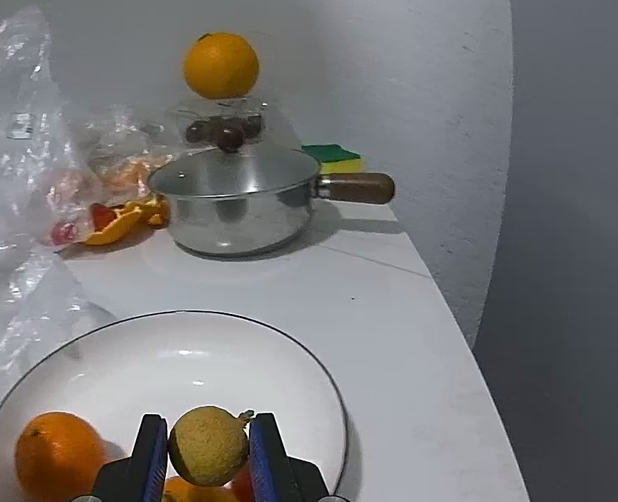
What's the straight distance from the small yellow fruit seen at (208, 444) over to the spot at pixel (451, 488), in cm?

13.7 cm

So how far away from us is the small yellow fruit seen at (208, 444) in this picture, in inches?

4.1 in

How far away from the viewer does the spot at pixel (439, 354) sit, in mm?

266 mm

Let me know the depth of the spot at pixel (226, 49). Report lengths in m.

0.477 m

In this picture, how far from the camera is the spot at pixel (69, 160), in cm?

38.4 cm

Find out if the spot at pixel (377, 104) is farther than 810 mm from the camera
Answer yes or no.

No

